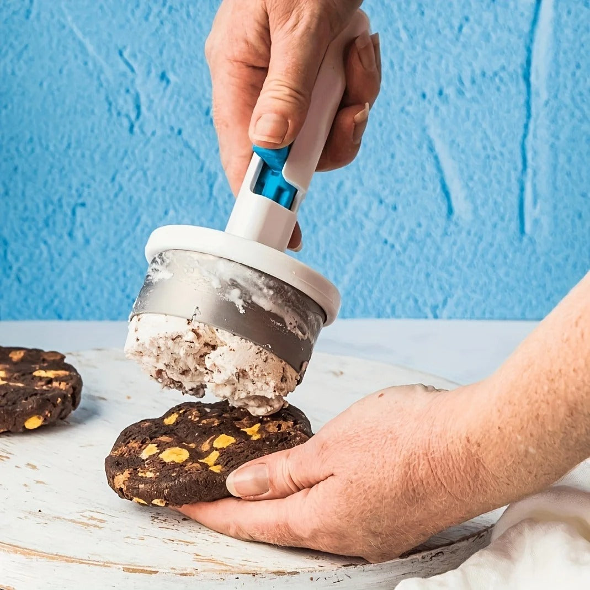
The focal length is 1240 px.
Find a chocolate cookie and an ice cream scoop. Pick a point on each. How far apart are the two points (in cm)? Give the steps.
Chocolate cookie: pixel (196, 451), depth ≈ 54.7 cm
Ice cream scoop: pixel (244, 274), depth ≈ 50.5 cm
Gap across the image ≈ 8.1 cm
Depth gap = 54.7 - 50.5 = 4.2 cm
Total distance = √(gap across the image² + depth gap²) = √(8.1² + 4.2²) = 9.1 cm
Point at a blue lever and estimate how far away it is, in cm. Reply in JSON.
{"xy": [274, 176], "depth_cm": 54.5}
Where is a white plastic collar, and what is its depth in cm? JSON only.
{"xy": [248, 259], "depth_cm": 50.4}
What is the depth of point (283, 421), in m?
0.567
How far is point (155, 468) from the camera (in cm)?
53.8
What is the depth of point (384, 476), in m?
0.475
